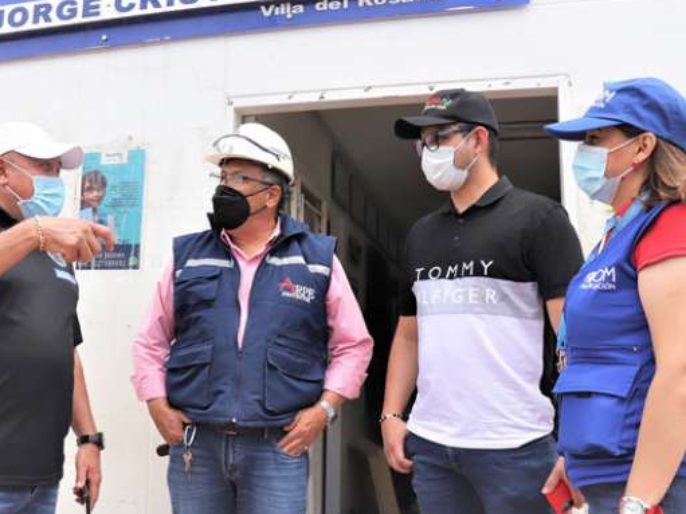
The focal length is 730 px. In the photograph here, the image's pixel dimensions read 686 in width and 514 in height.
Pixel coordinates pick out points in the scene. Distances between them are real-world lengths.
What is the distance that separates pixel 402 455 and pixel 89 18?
2.63 metres

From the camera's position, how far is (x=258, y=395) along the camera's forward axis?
230 cm

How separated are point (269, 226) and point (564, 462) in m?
1.29

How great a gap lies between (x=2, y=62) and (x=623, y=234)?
3.29m

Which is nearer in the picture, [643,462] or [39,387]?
[643,462]

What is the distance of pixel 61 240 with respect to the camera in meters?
1.93

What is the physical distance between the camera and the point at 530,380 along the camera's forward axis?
84.8 inches

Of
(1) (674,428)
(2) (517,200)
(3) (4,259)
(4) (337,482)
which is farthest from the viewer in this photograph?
(4) (337,482)

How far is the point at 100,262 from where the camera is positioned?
341 cm

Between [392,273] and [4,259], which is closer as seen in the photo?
[4,259]

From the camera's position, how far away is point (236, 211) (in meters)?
2.47

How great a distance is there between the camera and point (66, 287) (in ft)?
7.33

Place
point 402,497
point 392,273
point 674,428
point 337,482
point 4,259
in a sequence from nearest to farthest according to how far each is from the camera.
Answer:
point 674,428, point 4,259, point 337,482, point 402,497, point 392,273

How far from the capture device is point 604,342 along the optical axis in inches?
62.1

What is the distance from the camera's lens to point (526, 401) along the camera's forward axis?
6.98 ft

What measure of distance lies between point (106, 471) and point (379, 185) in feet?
13.0

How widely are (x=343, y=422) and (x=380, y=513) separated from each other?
75 centimetres

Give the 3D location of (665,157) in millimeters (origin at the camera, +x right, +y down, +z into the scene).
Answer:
(695, -215, 1646)

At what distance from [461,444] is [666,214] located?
2.94 ft

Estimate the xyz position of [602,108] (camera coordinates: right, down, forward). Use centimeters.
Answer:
(59, -34, 174)

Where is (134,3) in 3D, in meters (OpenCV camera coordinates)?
(-1.02, -1.25, 3.52)

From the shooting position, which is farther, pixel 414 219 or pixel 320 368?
pixel 414 219

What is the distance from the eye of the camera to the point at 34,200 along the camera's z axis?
2.23m
